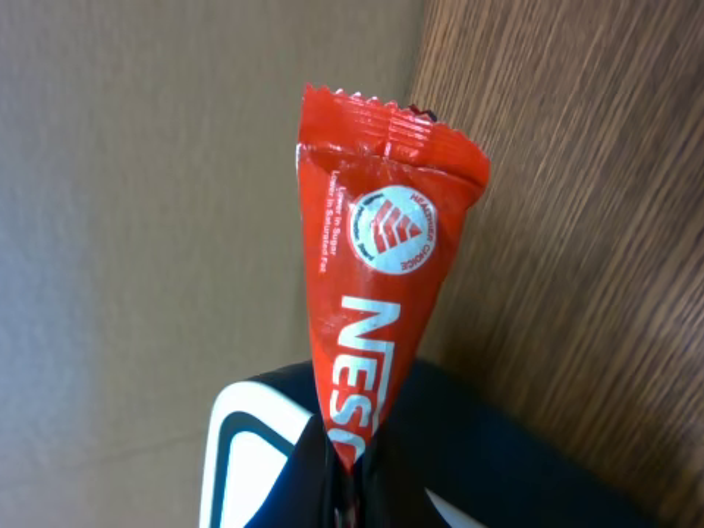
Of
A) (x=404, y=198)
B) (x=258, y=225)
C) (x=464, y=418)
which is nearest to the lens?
(x=404, y=198)

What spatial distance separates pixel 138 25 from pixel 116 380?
12.4 centimetres

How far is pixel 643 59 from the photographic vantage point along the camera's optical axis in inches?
5.10

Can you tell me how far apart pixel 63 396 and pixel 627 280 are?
7.52 inches

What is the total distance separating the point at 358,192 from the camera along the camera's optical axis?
0.067 meters

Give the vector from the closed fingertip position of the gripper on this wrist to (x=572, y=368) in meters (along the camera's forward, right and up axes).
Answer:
(0.055, 0.070, 0.001)

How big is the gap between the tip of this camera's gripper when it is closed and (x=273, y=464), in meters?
0.050

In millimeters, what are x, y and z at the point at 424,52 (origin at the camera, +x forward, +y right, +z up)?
(193, 30, 86)

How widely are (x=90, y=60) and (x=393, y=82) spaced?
11.1 centimetres

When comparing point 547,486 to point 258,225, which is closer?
point 547,486

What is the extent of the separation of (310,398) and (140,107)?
0.333ft

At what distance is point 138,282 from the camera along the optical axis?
0.168m

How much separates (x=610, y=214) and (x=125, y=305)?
0.162m

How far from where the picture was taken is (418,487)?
0.213 ft

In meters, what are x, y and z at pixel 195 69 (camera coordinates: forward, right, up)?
(0.149, -0.049, 0.062)

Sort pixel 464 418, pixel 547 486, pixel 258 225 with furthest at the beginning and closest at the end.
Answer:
pixel 258 225, pixel 464 418, pixel 547 486

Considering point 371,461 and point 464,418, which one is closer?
point 371,461

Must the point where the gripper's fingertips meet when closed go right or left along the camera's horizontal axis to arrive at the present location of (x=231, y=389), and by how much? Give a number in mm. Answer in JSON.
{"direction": "left", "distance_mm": 37}

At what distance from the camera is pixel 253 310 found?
202 millimetres

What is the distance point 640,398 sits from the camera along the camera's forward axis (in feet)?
0.441

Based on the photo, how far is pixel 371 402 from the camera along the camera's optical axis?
7.3 cm

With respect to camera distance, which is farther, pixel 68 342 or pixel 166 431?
pixel 166 431

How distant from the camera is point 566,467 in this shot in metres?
0.143

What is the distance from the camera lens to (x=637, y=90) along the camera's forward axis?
0.131m

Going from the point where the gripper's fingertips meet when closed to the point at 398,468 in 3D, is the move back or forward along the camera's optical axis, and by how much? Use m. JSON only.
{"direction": "back", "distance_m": 0.025}

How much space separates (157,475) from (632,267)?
0.205m

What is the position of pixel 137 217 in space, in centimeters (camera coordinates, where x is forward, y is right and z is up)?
(15.8, -7.2, 1.5)
